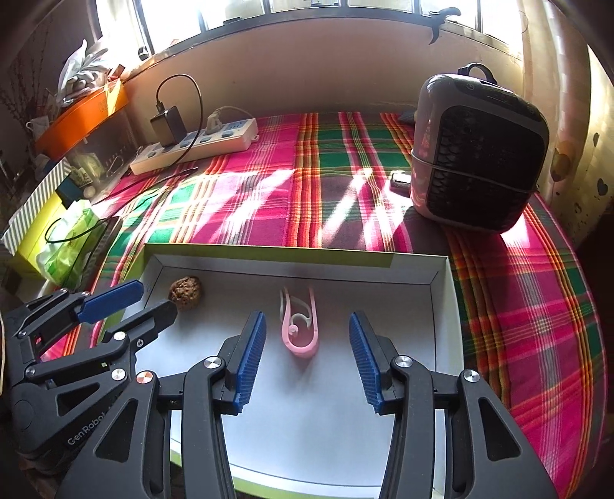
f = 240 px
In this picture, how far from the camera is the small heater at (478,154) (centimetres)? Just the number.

12.4

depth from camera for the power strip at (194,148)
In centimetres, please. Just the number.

31.6

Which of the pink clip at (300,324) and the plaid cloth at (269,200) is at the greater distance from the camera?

plaid cloth

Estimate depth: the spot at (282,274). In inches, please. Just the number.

6.9

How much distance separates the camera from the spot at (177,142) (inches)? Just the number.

13.2

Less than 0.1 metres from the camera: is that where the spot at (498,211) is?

no

